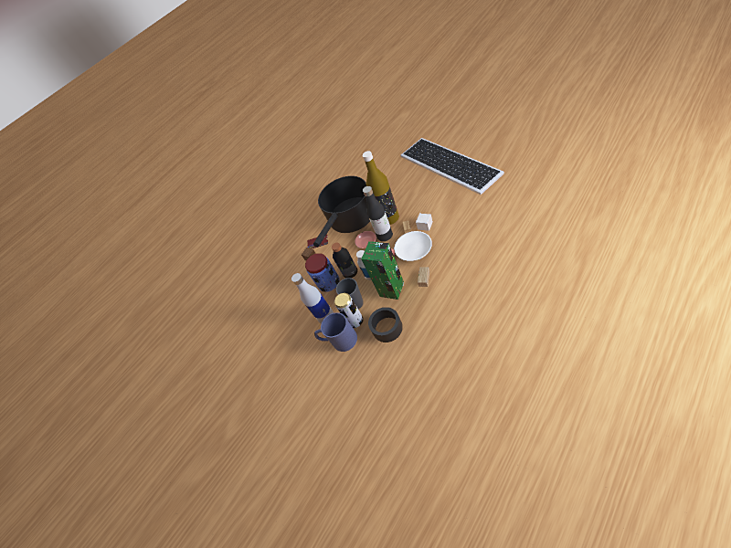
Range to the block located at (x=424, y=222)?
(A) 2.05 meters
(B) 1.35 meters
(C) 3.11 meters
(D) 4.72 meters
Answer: B
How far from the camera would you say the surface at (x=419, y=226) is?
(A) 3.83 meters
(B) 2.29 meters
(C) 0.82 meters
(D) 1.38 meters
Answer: D
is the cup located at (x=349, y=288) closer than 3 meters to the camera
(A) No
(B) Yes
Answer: B
